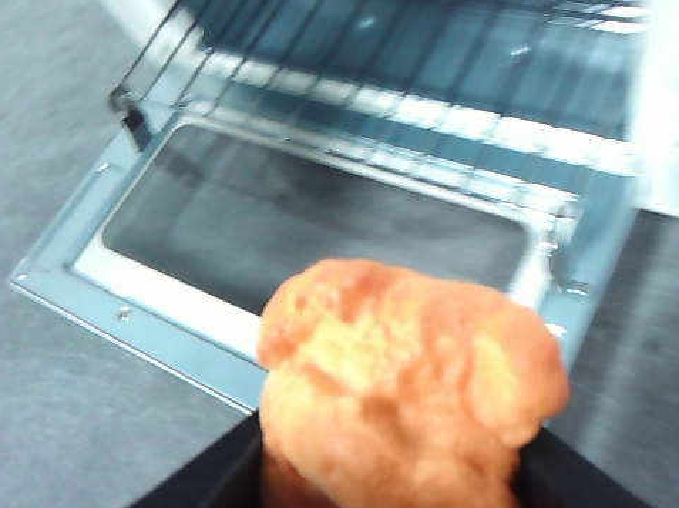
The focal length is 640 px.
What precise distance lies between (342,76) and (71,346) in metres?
0.230

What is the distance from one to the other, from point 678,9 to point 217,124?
1.013 ft

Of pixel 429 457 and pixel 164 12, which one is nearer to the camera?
pixel 429 457

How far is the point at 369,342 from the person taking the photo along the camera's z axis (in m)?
0.101

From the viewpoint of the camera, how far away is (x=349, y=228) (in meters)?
0.361

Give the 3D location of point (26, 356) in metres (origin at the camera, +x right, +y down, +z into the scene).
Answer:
(-0.185, 0.061, 0.396)

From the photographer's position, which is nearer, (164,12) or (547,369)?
(547,369)

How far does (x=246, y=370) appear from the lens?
34.1 centimetres

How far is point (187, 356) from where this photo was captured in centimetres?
35.7

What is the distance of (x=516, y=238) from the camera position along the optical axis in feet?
1.065

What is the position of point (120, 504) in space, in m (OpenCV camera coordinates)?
(-0.110, 0.126, 0.329)

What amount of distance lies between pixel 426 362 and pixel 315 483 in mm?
25

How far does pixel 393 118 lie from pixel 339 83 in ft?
0.154

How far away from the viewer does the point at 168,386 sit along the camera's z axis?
353mm

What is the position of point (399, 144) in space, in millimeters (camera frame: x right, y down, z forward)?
(35, -64, 375)

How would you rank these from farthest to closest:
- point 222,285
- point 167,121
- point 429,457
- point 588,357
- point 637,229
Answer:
point 167,121
point 222,285
point 637,229
point 588,357
point 429,457

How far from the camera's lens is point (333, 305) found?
0.106 metres

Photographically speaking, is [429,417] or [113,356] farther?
[113,356]

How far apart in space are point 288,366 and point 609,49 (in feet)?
1.027

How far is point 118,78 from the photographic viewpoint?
0.494 metres

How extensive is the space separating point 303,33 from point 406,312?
0.351 meters

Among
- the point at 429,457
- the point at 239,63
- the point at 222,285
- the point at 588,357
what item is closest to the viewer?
the point at 429,457

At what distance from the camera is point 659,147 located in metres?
0.243
